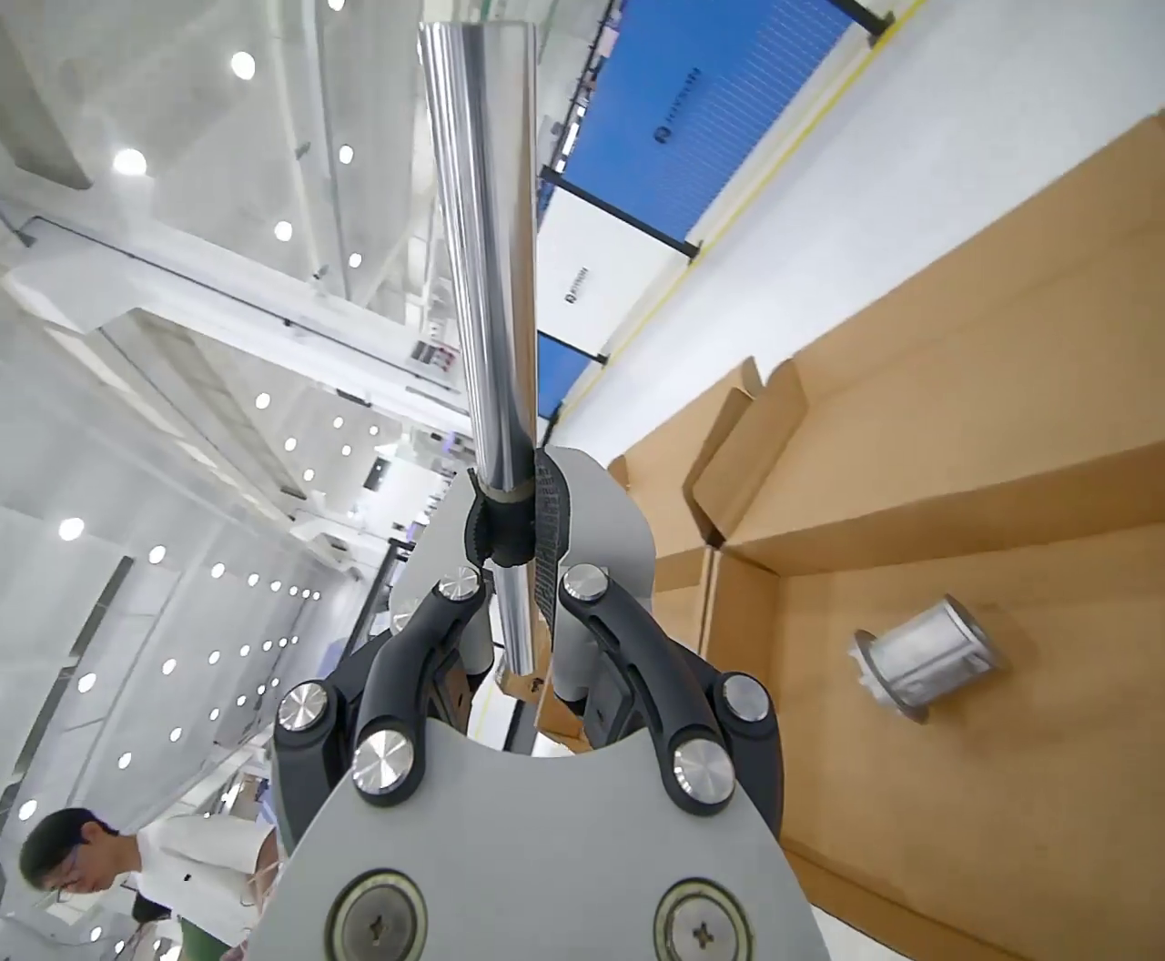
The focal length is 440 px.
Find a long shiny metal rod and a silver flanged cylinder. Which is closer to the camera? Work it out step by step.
Long shiny metal rod: pixel (481, 263), depth ~ 8.0 cm
Silver flanged cylinder: pixel (923, 657), depth ~ 21.8 cm
Comparison: 8.0 < 21.8
Answer: long shiny metal rod
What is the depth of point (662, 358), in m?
2.786
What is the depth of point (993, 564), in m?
0.237
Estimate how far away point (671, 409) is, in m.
2.372
